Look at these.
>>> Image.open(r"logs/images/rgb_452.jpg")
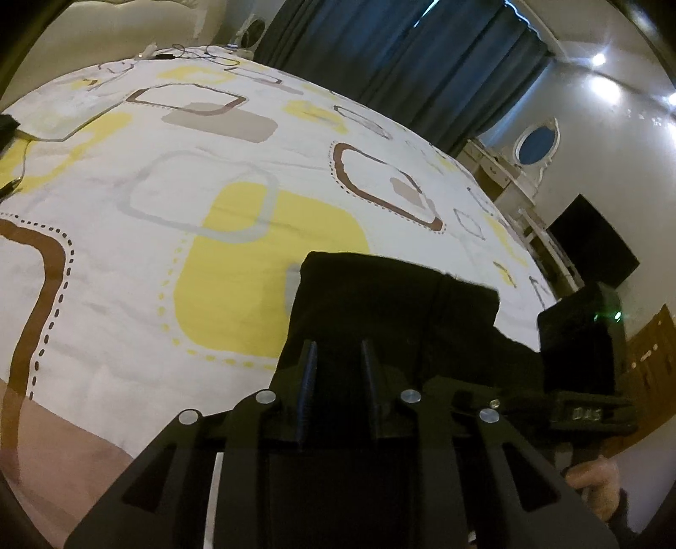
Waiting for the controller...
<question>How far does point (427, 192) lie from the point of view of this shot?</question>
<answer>Roughly 61.8 centimetres.</answer>
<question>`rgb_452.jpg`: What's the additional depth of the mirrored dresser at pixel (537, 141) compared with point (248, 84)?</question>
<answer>Something like 139.8 centimetres.</answer>
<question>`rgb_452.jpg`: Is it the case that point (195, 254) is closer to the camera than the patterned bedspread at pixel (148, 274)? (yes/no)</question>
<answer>No</answer>
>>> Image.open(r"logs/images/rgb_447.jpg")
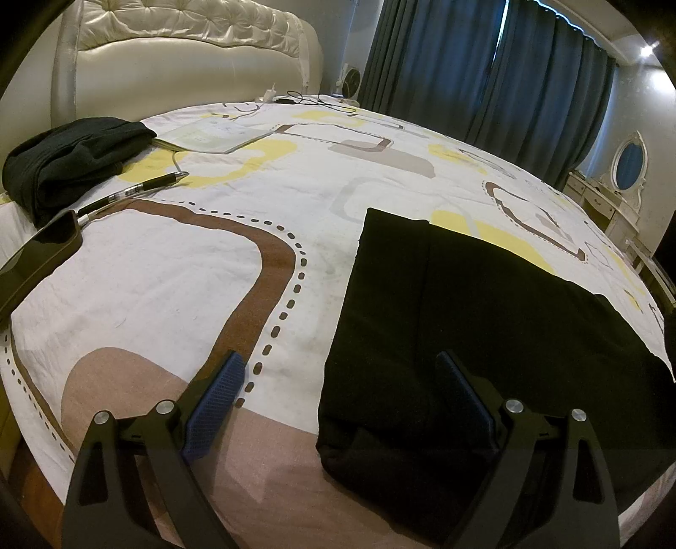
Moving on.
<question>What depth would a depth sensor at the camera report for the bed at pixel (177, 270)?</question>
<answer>Close to 14.2 centimetres.</answer>
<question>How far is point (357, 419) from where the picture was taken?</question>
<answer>9.6 centimetres or so.</answer>
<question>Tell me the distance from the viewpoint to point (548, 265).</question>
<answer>Somewhere near 27.4 centimetres.</answer>
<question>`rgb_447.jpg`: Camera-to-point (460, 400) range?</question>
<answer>The depth is 8.3 centimetres.</answer>
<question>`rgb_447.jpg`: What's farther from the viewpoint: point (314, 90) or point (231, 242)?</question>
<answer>Point (314, 90) is more distant.</answer>
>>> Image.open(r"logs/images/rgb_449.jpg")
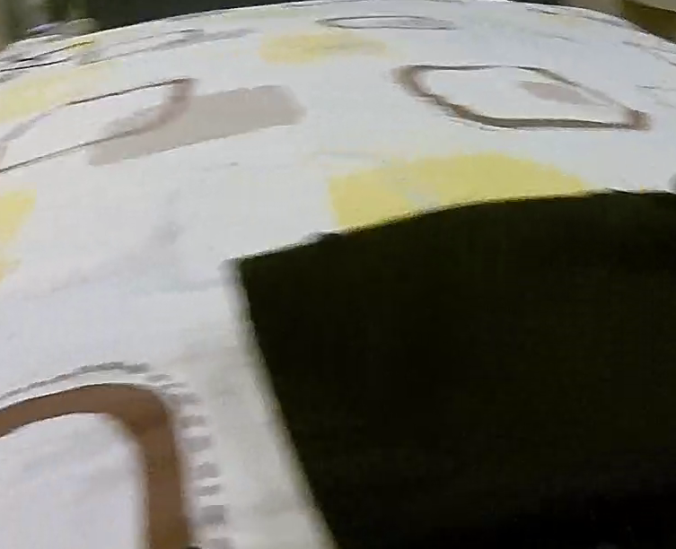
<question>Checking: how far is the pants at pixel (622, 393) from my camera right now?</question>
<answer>Looks like 18.3 centimetres.</answer>
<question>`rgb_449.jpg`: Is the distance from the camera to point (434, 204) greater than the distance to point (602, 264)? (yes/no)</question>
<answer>Yes</answer>
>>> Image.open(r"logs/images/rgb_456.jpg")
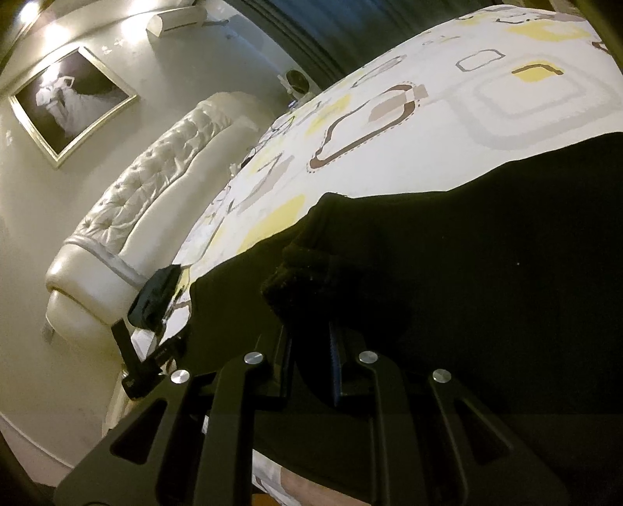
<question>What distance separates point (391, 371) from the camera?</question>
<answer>Roughly 7.0 centimetres.</answer>
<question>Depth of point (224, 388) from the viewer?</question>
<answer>Somewhere near 6.2 centimetres.</answer>
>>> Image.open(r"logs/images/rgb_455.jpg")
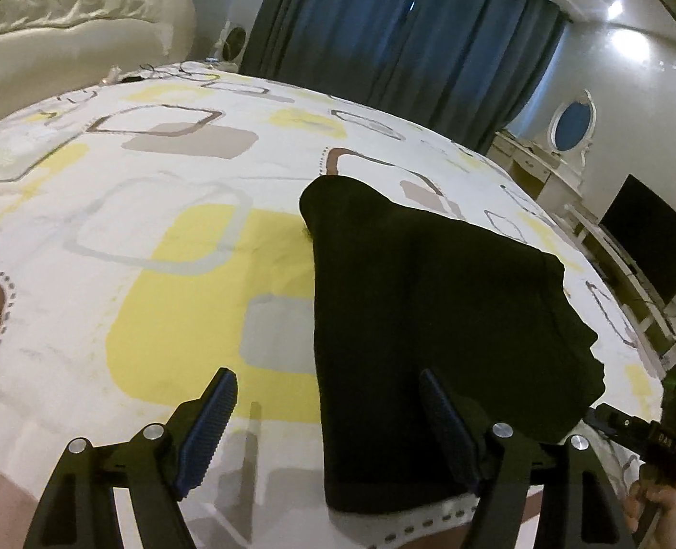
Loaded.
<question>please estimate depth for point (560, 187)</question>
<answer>About 182.3 centimetres.</answer>
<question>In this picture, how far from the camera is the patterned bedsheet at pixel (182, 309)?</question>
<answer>17.4 centimetres or so.</answer>
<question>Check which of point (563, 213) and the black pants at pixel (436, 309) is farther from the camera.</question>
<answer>It would be point (563, 213).</answer>
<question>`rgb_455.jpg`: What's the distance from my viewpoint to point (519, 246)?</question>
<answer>25.6 centimetres or so.</answer>
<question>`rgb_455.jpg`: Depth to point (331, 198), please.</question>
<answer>Looks like 23.8 centimetres.</answer>
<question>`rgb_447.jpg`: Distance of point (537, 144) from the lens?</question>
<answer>Depth: 201.8 centimetres.</answer>
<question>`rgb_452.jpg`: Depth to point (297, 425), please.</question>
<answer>6.6 centimetres.</answer>
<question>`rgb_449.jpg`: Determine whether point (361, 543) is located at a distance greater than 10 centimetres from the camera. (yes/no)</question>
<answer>Yes</answer>
